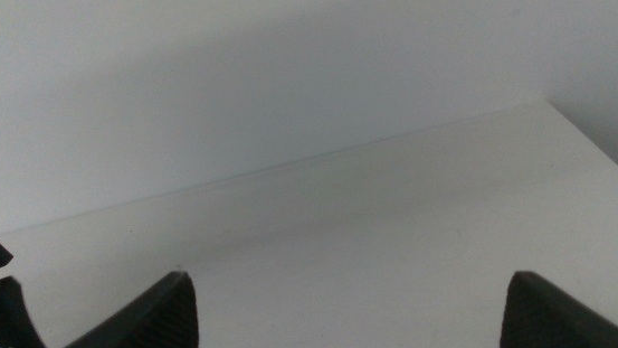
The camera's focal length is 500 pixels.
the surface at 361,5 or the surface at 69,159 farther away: the surface at 69,159
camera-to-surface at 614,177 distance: 43.9 cm
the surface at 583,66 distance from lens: 59.1 cm
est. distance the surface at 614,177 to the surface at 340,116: 30.8 cm
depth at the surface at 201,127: 64.8 cm
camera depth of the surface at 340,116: 63.4 cm
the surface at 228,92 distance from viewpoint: 62.4 cm
